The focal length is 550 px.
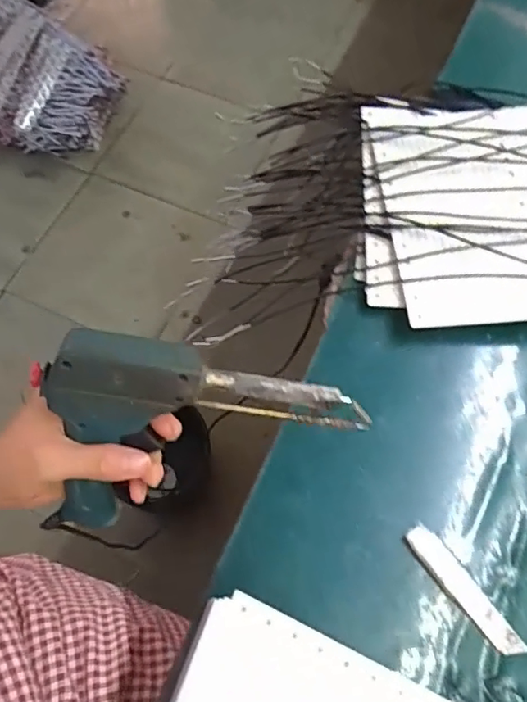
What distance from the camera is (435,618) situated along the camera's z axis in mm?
409

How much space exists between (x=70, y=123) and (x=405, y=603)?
156.2 cm

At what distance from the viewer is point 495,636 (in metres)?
0.405

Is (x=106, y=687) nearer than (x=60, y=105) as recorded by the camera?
Yes

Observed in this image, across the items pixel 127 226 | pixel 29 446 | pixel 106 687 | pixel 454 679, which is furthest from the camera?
pixel 127 226

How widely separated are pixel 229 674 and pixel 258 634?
30 millimetres

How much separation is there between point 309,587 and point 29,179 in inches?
60.97

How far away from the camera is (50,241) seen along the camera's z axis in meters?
1.465

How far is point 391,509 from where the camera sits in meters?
0.435

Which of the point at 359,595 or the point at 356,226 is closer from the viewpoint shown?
the point at 359,595

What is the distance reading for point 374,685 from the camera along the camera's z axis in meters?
0.354

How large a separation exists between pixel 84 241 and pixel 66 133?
0.366m

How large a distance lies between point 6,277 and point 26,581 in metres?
1.104

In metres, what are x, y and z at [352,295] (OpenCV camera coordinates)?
(0.082, -0.051, 0.512)

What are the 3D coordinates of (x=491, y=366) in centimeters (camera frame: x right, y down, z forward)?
(19.5, 1.3, 48.4)

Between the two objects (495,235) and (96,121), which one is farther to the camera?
(96,121)

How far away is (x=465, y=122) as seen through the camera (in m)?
0.557

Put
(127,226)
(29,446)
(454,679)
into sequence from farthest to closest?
1. (127,226)
2. (454,679)
3. (29,446)

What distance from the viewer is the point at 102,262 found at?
1447 mm

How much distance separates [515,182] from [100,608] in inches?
22.25

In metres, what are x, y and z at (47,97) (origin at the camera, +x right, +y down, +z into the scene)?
(-0.606, -0.715, 1.523)

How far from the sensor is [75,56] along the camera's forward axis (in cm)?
154.2

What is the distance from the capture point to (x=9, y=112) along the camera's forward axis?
1.508 m
